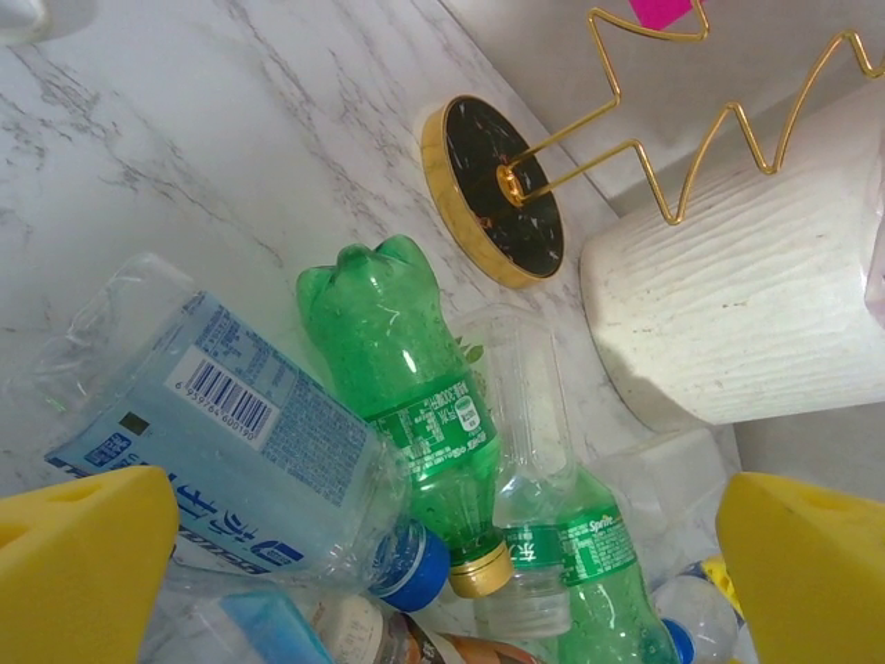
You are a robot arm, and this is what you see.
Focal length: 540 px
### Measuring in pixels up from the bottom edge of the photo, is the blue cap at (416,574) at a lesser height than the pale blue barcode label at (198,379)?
Yes.

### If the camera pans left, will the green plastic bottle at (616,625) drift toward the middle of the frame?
No.

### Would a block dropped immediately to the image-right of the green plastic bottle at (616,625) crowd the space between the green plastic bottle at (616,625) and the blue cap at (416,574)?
No.

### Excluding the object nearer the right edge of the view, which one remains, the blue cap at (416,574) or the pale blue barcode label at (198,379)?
The pale blue barcode label.

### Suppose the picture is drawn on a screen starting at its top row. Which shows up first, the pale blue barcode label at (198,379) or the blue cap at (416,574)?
The pale blue barcode label.

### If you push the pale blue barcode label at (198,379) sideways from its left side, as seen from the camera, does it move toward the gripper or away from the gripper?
Toward the gripper.

